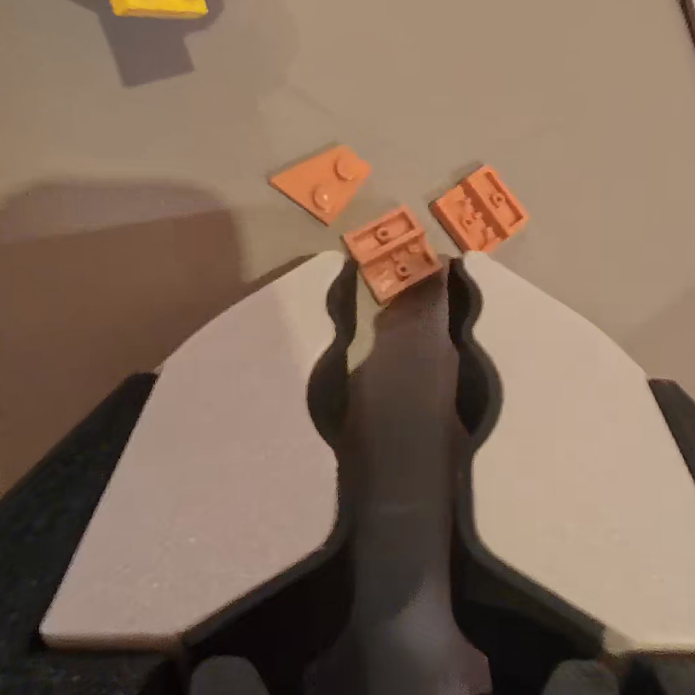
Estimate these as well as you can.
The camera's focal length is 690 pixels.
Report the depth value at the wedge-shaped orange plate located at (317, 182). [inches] 6
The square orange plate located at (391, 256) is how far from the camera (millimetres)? 147
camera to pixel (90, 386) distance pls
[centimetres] 14
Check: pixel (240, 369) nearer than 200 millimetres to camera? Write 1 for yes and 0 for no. 1
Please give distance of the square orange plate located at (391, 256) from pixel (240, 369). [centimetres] 6
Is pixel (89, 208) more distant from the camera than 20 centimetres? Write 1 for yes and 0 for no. 0
